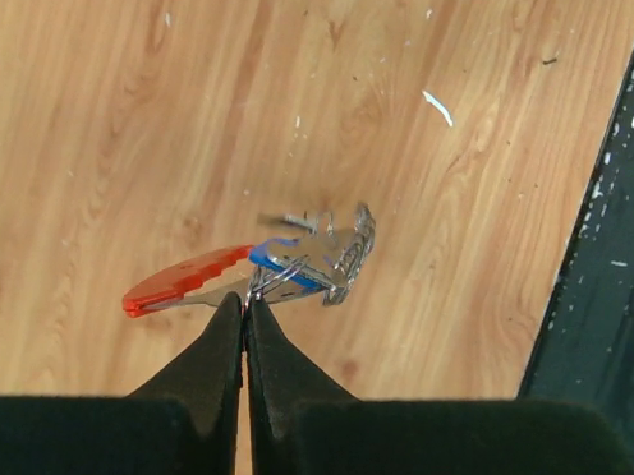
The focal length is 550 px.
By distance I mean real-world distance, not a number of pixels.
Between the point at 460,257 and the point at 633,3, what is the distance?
8.05 inches

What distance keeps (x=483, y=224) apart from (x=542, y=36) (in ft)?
0.45

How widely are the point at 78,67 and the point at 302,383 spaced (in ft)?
1.61

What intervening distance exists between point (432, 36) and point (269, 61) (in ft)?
0.42

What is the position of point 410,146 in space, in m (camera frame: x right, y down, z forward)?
(0.068, -0.069, 0.424)

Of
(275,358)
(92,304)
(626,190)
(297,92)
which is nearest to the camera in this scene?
(275,358)

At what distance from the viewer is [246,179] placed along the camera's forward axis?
1.478 feet

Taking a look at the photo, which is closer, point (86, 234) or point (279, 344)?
point (279, 344)

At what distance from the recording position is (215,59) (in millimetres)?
456

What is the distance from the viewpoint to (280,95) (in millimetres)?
444

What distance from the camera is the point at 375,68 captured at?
0.43 metres

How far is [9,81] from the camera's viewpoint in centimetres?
50.1

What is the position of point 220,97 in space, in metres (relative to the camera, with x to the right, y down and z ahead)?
(-0.082, -0.118, 0.455)

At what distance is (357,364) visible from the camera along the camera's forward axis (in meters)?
0.43

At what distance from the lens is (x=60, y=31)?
1.604 ft

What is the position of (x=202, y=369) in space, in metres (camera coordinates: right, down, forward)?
(-0.018, 0.021, 0.087)

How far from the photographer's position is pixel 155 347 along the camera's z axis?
1.534 feet

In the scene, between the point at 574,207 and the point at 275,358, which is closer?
the point at 275,358

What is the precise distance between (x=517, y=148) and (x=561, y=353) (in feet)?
0.47

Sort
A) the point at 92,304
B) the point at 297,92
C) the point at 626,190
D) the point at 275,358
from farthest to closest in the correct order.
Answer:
1. the point at 92,304
2. the point at 297,92
3. the point at 626,190
4. the point at 275,358

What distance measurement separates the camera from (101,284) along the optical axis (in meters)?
0.48

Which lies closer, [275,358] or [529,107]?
[275,358]
